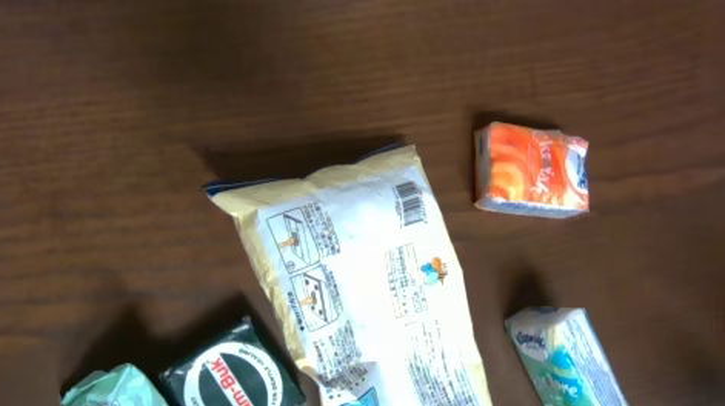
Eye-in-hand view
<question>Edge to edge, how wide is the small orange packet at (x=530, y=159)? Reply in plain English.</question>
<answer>The width of the small orange packet at (x=530, y=159) is 6.7 centimetres.</answer>
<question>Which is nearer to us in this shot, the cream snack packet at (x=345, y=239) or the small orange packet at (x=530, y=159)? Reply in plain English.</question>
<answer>When the cream snack packet at (x=345, y=239) and the small orange packet at (x=530, y=159) are compared by distance to the camera, the closer is the cream snack packet.</answer>
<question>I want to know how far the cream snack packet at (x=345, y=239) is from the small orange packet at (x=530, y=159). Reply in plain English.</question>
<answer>The distance of the cream snack packet at (x=345, y=239) from the small orange packet at (x=530, y=159) is about 13.8 centimetres.</answer>
